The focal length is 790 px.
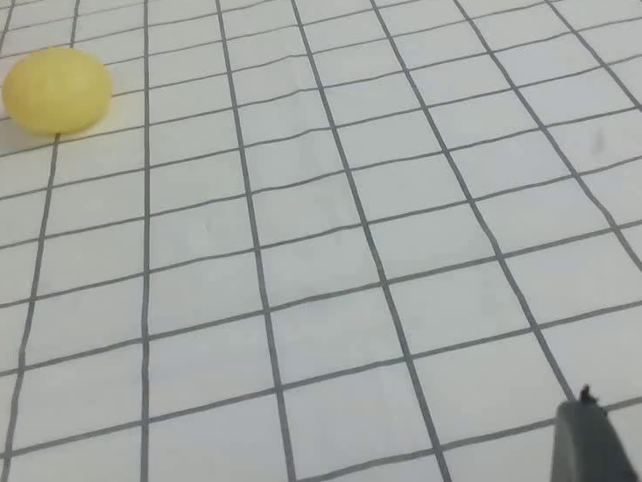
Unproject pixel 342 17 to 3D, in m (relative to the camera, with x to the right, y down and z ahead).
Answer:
(0.013, -0.140, 0.506)

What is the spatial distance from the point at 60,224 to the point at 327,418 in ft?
0.599

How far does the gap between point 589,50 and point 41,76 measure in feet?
0.956

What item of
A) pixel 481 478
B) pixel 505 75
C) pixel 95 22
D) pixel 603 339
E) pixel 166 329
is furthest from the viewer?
pixel 95 22

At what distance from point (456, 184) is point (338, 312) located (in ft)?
0.299

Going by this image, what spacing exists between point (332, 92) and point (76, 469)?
246 mm

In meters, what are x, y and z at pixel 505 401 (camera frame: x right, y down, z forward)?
(0.063, 0.055, 0.267)

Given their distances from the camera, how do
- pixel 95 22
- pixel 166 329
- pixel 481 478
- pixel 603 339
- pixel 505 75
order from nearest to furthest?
pixel 481 478 → pixel 603 339 → pixel 166 329 → pixel 505 75 → pixel 95 22

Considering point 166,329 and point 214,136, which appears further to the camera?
point 214,136

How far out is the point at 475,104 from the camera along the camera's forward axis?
40.8 centimetres

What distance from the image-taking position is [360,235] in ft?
1.132

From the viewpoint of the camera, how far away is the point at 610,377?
26.7cm

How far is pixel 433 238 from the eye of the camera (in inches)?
13.23

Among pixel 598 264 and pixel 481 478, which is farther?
pixel 598 264

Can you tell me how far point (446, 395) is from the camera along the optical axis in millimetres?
273

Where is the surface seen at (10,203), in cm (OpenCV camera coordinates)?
(-15.5, -1.8, 40.6)

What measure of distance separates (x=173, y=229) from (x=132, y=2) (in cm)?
26.9

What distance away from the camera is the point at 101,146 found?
0.435 m

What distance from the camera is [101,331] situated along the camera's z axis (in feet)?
1.071

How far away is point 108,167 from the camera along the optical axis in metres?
0.419

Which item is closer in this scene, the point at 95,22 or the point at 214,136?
the point at 214,136

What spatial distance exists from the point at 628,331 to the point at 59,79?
0.310 meters

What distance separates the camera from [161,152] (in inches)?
16.58
